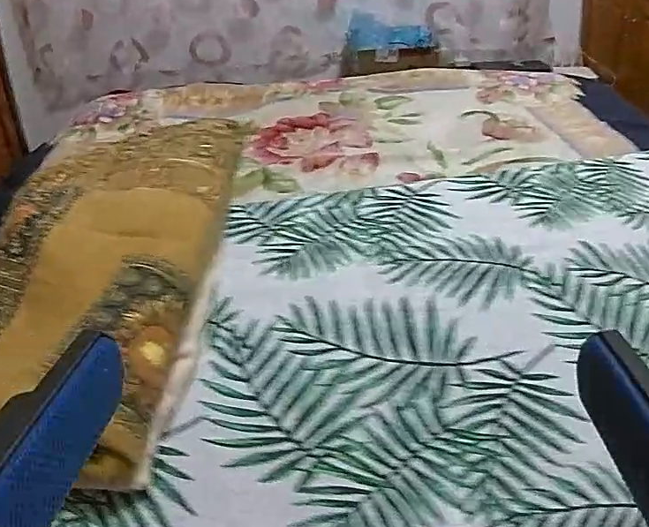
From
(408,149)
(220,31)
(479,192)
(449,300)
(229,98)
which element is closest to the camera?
(449,300)

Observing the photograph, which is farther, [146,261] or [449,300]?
[449,300]

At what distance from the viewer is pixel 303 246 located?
402 mm

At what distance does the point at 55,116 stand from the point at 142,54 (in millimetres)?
510

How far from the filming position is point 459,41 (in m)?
2.031

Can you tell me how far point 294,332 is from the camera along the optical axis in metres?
0.334

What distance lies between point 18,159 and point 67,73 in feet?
3.387

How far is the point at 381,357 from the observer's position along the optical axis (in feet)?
1.027

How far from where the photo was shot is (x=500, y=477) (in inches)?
9.56

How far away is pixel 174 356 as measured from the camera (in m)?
0.283

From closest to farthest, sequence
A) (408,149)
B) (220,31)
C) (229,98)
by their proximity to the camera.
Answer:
(408,149) → (229,98) → (220,31)

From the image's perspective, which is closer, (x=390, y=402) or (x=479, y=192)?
(x=390, y=402)

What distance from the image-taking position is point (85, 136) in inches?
46.34

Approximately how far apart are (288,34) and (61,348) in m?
1.986

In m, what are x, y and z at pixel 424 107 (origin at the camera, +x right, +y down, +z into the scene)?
(0.246, -0.382, 1.297)

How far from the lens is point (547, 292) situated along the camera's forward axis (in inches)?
13.47

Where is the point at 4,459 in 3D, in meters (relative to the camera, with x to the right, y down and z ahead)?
(-0.050, 0.032, 0.072)

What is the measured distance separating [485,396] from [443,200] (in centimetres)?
19.8

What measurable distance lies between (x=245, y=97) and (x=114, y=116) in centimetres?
34.4

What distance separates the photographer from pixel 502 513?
0.745ft

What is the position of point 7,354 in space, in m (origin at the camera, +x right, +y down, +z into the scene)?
(-0.167, 0.053, 0.254)

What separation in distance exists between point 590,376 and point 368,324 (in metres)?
0.231

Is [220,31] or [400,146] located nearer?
[400,146]
